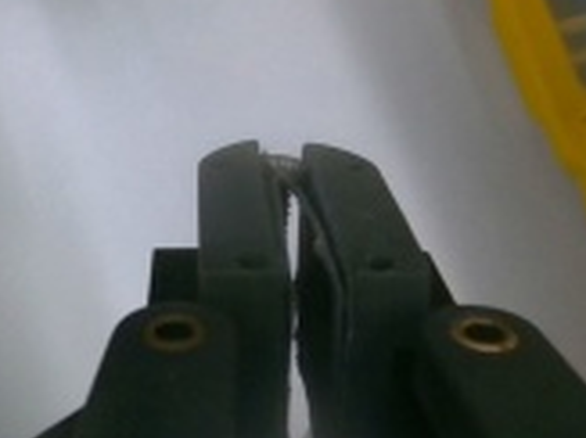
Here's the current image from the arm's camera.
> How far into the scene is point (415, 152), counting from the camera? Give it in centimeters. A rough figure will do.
~35cm.
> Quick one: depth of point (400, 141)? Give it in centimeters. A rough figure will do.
~35cm.
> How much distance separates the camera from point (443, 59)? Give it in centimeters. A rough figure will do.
~36cm.
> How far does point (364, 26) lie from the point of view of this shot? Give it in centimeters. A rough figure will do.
~36cm.
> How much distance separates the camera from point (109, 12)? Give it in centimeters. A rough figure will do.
~35cm.
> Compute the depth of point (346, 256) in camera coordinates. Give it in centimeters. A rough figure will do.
~8cm.
